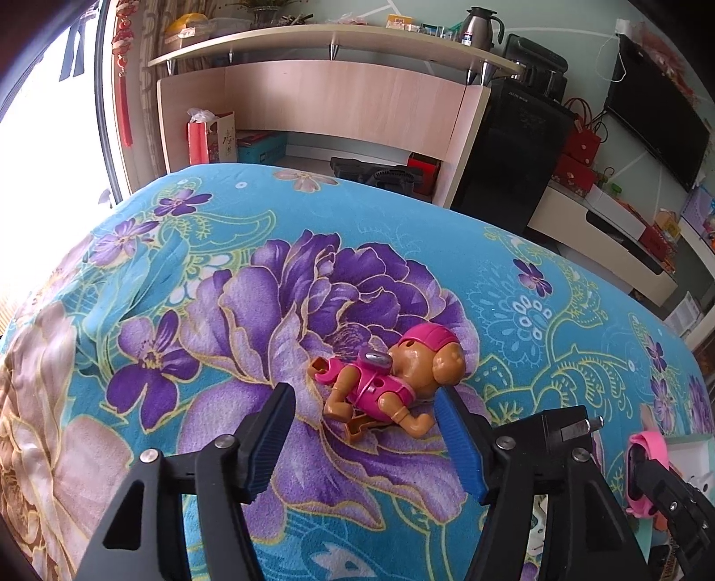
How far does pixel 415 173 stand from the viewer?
1109 millimetres

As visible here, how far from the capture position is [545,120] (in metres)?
0.667

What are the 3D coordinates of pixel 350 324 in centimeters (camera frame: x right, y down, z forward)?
(-0.7, 0.6, 16.9)

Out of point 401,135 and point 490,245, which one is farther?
point 401,135

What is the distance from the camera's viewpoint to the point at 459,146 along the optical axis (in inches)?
29.08

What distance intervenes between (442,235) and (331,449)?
20.9 centimetres

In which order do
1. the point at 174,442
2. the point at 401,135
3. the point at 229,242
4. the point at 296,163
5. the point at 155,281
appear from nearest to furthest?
the point at 174,442, the point at 155,281, the point at 229,242, the point at 401,135, the point at 296,163

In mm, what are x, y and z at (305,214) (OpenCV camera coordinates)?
(-52, -92, 236)

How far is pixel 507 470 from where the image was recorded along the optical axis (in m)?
0.062

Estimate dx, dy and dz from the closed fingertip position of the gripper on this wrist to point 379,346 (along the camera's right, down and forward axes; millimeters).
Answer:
(10, -16, 32)

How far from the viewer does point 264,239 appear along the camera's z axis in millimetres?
207

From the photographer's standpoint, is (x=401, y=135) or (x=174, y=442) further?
(x=401, y=135)

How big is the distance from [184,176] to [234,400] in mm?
318

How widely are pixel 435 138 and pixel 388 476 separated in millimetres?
1303

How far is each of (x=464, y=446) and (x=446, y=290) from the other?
139 mm

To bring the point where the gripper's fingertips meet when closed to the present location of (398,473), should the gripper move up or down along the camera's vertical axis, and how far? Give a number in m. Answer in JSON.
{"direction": "down", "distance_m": 0.042}

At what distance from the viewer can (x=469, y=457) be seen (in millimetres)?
74

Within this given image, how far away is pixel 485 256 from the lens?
23.3 centimetres

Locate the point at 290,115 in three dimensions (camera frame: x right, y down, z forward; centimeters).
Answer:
(-35.9, -99.1, 105.9)

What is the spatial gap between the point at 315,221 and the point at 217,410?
0.176 m

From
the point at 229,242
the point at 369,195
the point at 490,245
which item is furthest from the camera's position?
the point at 369,195

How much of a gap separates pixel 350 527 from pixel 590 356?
0.766 feet

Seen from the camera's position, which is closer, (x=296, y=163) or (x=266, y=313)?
(x=266, y=313)

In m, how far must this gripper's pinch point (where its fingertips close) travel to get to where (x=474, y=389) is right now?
0.072

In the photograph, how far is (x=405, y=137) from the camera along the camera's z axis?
105.8cm

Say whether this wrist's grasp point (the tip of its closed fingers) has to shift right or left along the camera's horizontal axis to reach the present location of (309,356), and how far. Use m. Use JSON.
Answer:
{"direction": "left", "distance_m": 0.030}

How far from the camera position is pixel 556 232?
1.017 m
